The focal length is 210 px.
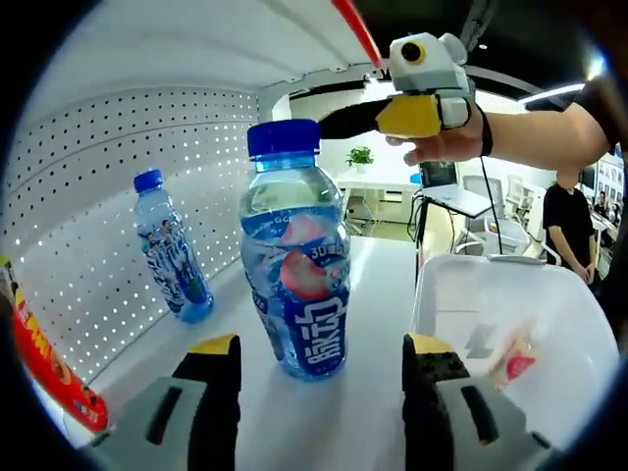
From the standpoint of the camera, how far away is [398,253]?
1.228 ft

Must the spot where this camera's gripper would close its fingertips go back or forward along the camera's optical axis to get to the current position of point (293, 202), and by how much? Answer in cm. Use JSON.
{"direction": "back", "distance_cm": 2.8}

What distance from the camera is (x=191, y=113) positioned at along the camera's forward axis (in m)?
0.26

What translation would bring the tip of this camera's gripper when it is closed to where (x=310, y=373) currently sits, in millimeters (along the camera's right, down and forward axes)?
(-6, 61, 21)

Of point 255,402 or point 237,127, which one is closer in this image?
point 255,402

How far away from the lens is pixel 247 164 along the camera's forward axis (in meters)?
0.42

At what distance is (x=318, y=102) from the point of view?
4085 millimetres

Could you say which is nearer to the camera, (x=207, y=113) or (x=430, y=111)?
(x=430, y=111)

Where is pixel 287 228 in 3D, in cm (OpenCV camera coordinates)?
(-1.6, -0.5, 9.6)

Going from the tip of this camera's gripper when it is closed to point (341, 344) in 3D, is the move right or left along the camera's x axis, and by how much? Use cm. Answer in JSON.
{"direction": "right", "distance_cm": 2.0}

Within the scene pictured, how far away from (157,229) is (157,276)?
0.204 feet

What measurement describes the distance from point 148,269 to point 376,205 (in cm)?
313.5

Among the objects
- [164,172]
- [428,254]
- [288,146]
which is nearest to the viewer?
[288,146]

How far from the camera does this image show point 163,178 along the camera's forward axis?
24.9 cm

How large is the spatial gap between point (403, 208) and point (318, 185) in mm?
3158

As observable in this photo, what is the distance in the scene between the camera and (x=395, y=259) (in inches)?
14.04

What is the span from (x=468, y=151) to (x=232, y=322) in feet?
1.18

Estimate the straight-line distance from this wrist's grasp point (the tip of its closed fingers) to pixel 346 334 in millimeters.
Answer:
118

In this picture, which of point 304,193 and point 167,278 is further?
point 167,278

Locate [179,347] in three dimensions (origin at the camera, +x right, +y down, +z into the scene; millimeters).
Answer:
(-183, 141, 193)

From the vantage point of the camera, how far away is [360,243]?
16.76 inches

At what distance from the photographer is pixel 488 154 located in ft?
0.56

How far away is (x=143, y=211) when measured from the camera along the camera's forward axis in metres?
0.17

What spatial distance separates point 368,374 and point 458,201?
0.75 meters

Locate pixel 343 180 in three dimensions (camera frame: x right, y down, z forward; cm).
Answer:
(25.0, -63.3, 216.7)

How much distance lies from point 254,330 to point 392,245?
0.30 metres

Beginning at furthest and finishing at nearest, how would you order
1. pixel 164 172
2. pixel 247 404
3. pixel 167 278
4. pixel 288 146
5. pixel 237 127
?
pixel 237 127
pixel 164 172
pixel 167 278
pixel 247 404
pixel 288 146
